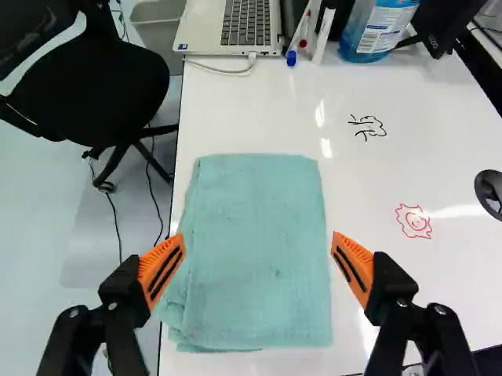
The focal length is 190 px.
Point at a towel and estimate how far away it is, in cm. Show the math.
Pixel: (262, 242)
Edge pixels: (234, 153), (243, 351)
Size in pixels = sqrt((243 - 234)^2 + (351 - 153)^2) = 198 px
Actual size: about 24.4 cm
Depth = focal length * actual size / size in pixels = 190 * 24.4 / 198 = 23.4 cm
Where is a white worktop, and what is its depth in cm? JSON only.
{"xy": [360, 189], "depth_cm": 28.0}
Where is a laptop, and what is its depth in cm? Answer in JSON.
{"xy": [223, 34], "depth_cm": 38.8}
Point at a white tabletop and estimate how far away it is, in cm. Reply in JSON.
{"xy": [259, 113], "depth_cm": 33.1}
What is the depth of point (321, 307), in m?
0.211
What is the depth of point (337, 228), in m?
0.258
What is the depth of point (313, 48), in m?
0.395
